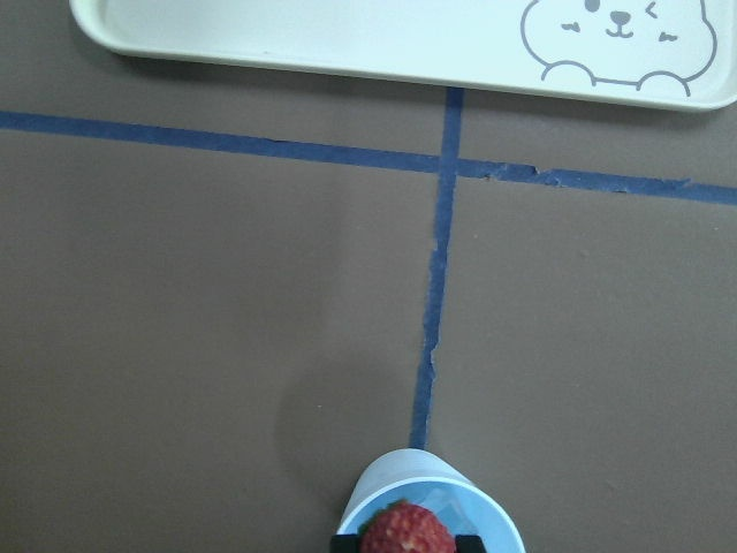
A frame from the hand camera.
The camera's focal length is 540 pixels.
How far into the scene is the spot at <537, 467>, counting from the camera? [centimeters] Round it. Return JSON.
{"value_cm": 29}

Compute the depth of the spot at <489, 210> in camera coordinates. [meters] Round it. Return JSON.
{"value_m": 0.30}

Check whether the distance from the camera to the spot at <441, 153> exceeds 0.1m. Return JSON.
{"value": true}

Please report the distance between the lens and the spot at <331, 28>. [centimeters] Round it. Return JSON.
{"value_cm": 30}

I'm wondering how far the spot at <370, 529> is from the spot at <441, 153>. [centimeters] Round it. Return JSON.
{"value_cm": 20}

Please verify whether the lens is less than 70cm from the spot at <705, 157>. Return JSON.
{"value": true}

